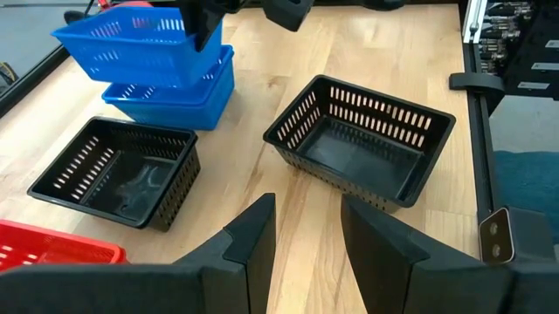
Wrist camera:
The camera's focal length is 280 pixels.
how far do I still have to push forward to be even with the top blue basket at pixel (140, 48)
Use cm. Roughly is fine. 20 cm
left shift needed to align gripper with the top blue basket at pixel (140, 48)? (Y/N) Y
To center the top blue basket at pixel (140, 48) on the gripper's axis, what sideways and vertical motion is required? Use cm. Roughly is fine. left by 15 cm / up by 6 cm
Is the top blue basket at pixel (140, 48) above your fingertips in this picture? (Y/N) Y
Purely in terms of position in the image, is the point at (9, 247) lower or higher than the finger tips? lower
